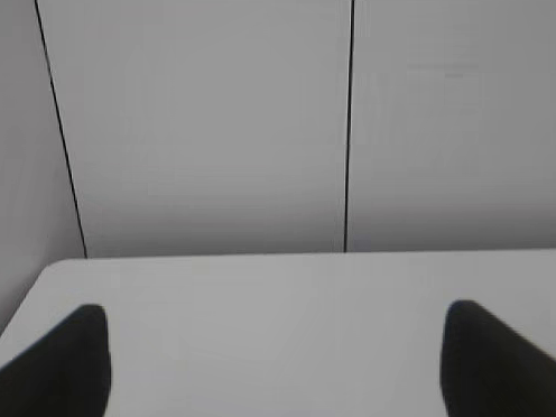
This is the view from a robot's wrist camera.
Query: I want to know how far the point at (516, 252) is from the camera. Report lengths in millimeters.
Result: 664mm
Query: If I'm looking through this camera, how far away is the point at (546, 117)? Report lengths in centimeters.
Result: 64.0cm
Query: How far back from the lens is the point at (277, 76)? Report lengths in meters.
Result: 0.610m
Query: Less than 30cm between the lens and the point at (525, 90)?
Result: no
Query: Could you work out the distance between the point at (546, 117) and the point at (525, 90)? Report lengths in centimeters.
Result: 4.5cm
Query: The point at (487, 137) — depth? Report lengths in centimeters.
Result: 65.0cm
